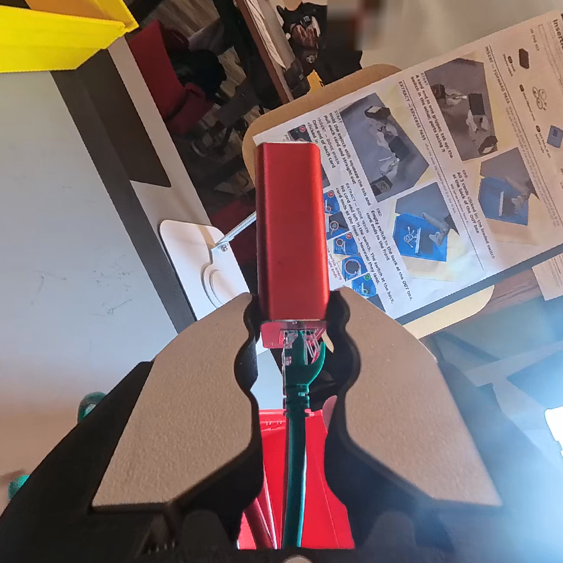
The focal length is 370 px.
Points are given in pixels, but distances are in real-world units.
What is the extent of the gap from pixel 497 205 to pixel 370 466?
19.90 inches

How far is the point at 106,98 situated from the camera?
0.556m

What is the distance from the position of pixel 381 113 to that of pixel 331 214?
140 mm

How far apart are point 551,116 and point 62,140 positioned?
1.972 ft

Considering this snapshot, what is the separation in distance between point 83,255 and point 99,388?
0.141 m

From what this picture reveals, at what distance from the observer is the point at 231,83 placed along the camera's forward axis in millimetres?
3334

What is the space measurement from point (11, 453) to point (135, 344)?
15.1 centimetres

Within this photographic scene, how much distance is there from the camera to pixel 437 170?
48.0 cm

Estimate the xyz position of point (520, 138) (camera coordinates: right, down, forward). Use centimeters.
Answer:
(31.2, -18.1, 48.9)

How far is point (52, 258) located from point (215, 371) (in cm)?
34.1

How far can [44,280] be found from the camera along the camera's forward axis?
348mm

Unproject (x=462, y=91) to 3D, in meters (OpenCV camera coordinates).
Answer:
(0.233, -0.236, 0.491)

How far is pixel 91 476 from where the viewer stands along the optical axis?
6.5 cm

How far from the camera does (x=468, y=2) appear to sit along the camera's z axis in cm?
401.6

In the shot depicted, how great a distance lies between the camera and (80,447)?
71 millimetres

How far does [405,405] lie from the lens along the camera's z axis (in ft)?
0.255

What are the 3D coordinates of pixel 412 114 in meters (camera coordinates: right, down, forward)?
(0.168, -0.205, 0.486)

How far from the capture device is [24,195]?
1.224 ft
